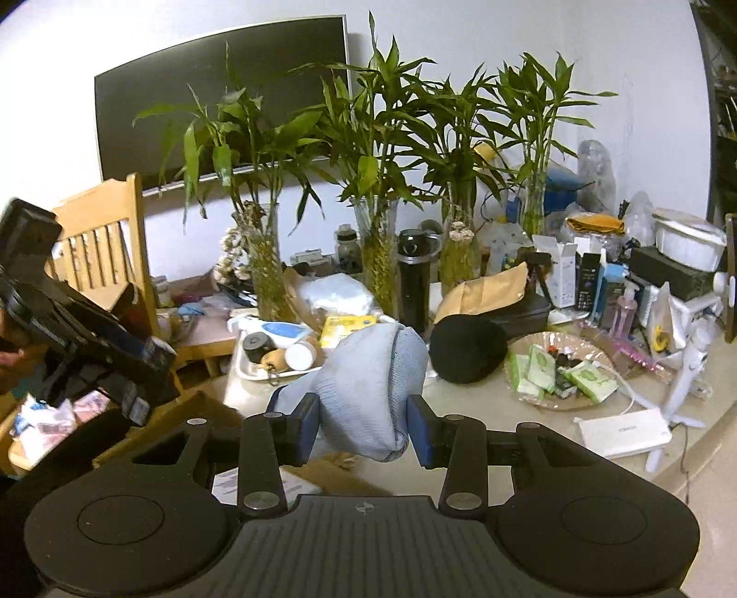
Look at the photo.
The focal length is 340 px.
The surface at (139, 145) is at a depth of 89.4 centimetres.
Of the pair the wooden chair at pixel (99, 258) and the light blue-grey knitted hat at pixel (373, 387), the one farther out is the wooden chair.
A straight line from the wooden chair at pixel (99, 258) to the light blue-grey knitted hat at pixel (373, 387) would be 94.6 centimetres long.
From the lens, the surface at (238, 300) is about 97.5 centimetres away.
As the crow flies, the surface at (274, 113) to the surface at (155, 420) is 103.5 centimetres.
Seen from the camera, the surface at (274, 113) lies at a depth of 97.1 centimetres.
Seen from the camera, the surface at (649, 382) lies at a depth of 49.6 centimetres.
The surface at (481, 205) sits 126.6 centimetres from the camera.
